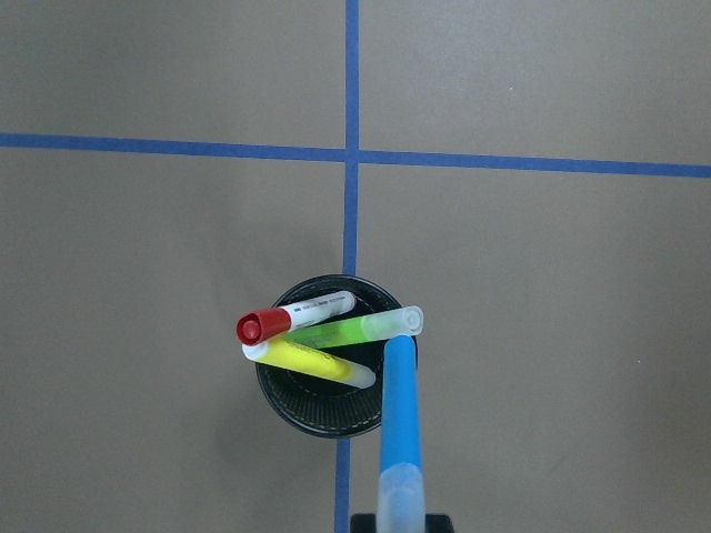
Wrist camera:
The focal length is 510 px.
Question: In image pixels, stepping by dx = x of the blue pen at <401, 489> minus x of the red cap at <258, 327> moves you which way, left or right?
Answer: right

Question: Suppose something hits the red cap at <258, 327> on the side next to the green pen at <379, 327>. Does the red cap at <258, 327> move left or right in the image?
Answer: left

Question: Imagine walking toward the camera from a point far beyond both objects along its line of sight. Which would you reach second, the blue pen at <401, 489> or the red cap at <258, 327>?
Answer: the blue pen

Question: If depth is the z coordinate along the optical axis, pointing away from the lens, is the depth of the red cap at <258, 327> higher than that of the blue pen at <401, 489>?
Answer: yes

